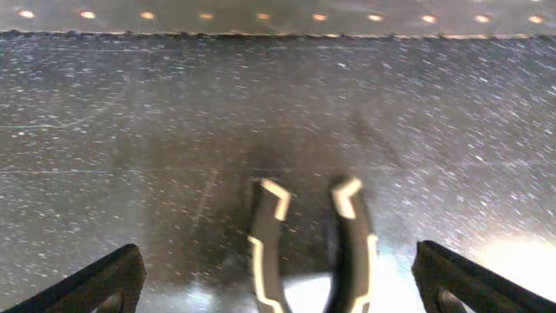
[INFO] distance camera to the spot at pixel <362, 245>: 124 millimetres
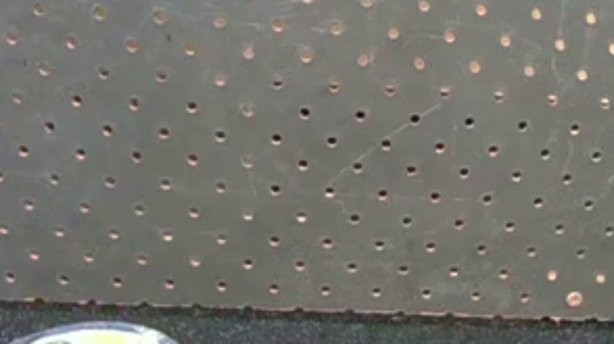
[INFO] distance camera to the spot at pixel <575, 84>: 307 millimetres
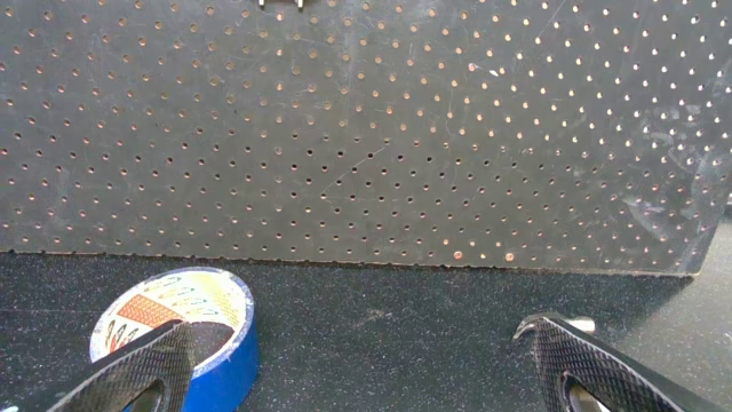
[INFO] distance camera to the spot at pixel <636, 371>: 68 millimetres
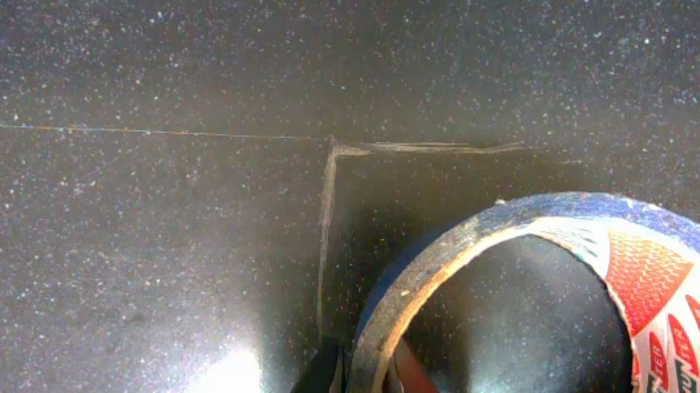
[INFO] distance camera to the spot at pixel <48, 162>: 143 millimetres
